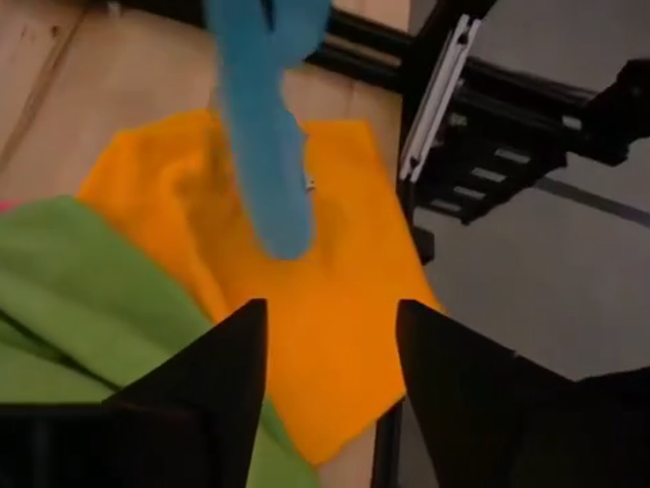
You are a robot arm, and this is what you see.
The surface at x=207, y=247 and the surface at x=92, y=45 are 9.0 inches apart.
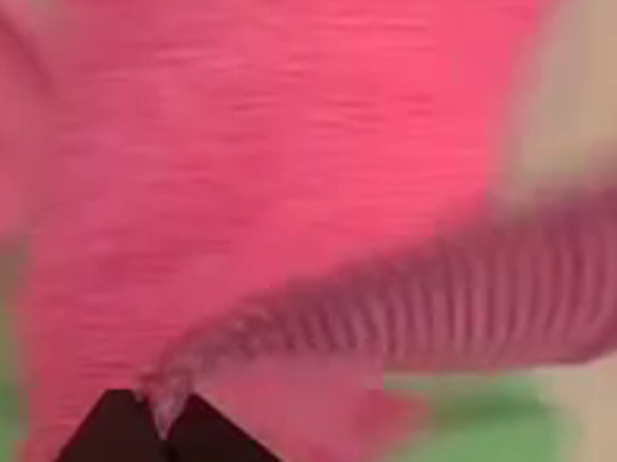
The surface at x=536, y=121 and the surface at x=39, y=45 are 8.4 inches apart.
